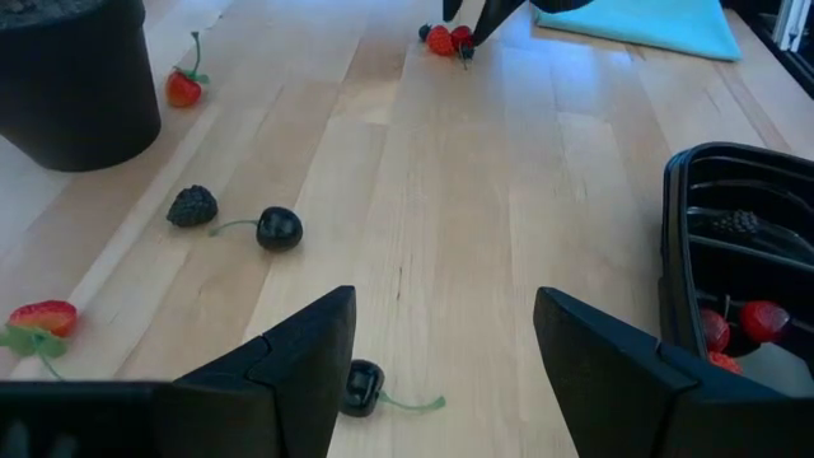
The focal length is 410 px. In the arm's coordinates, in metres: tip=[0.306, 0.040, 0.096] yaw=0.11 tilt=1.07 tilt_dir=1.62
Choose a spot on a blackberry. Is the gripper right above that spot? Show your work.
Blackberry: pixel (192, 205)
Where the gripper would land: (411, 424)
Offset right in the picture ~ -0.128 m
Offset up in the picture ~ 0.108 m
Picture right, in the arm's axes = (cos(yaw), sin(yaw)) = (cos(0.11), sin(0.11)) = (0.994, 0.110)
Picture up, in the arm's axes = (-sin(yaw), cos(yaw)) = (-0.110, 0.994)
Move = offset right * picture right + offset up * picture up = -0.128 * (0.994, 0.110) + 0.108 * (-0.110, 0.994) = (-0.139, 0.093) m
Target = tip + move = (0.306, 0.040) + (-0.139, 0.093) = (0.167, 0.133) m
Length of the move = sqrt((-0.139)**2 + 0.093**2) = 0.167 m
Lined up (within 0.02 m)? 0.167 >= 0.02, so no
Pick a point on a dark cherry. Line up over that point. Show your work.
Dark cherry: pixel (363, 384)
Where the gripper would land: (411, 424)
Offset right in the picture ~ -0.023 m
Offset up in the picture ~ 0.011 m
Picture right, in the arm's axes = (cos(yaw), sin(yaw)) = (cos(0.11), sin(0.11)) = (0.994, 0.110)
Picture up, in the arm's axes = (-sin(yaw), cos(yaw)) = (-0.110, 0.994)
Move = offset right * picture right + offset up * picture up = -0.023 * (0.994, 0.110) + 0.011 * (-0.110, 0.994) = (-0.024, 0.008) m
Target = tip + move = (0.306, 0.040) + (-0.024, 0.008) = (0.282, 0.048) m
Length of the move = sqrt((-0.024)**2 + 0.008**2) = 0.025 m
Lined up to begin with (within 0.02 m)? 0.025 >= 0.02, so no
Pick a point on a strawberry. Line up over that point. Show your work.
Strawberry: pixel (185, 87)
Where the gripper would land: (411, 424)
Offset right in the picture ~ -0.172 m
Offset up in the picture ~ 0.222 m
Picture right, in the arm's axes = (cos(yaw), sin(yaw)) = (cos(0.11), sin(0.11)) = (0.994, 0.110)
Picture up, in the arm's axes = (-sin(yaw), cos(yaw)) = (-0.110, 0.994)
Move = offset right * picture right + offset up * picture up = -0.172 * (0.994, 0.110) + 0.222 * (-0.110, 0.994) = (-0.195, 0.202) m
Target = tip + move = (0.306, 0.040) + (-0.195, 0.202) = (0.111, 0.242) m
Length of the move = sqrt((-0.195)**2 + 0.202**2) = 0.281 m
Lined up to begin with (within 0.02 m)? 0.281 >= 0.02, so no
